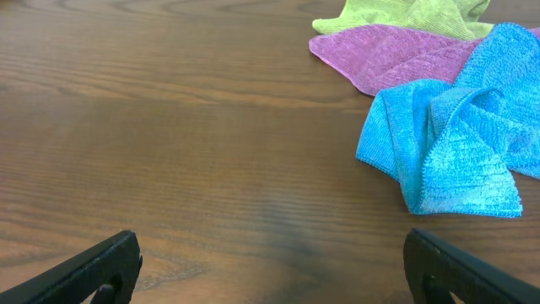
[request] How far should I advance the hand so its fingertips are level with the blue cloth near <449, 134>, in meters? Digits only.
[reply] 0.123
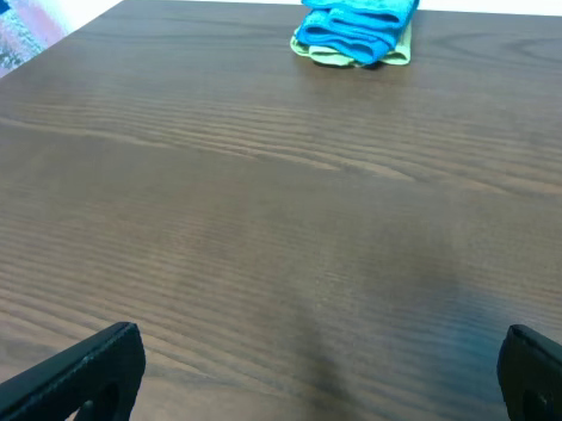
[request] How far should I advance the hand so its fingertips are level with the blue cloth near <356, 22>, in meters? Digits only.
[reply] 0.386
